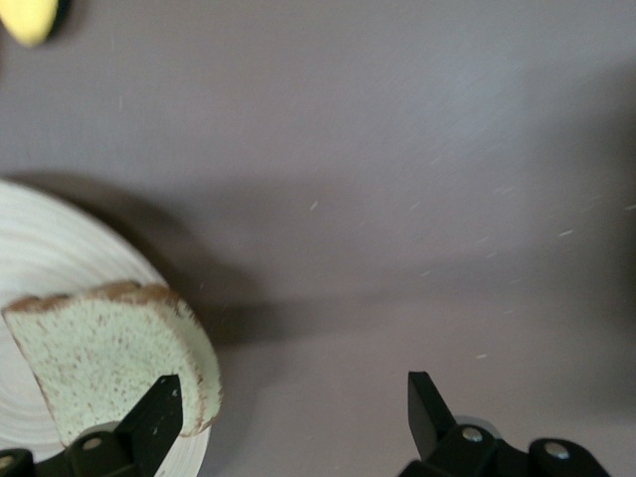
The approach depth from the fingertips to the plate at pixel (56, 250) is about 0.099 metres.
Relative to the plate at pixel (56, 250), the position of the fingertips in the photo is lower.
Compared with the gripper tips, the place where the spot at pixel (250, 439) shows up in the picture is lower.
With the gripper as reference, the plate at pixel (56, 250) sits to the left.
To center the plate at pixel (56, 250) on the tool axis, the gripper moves 0.166 metres to the left and 0.041 metres up.
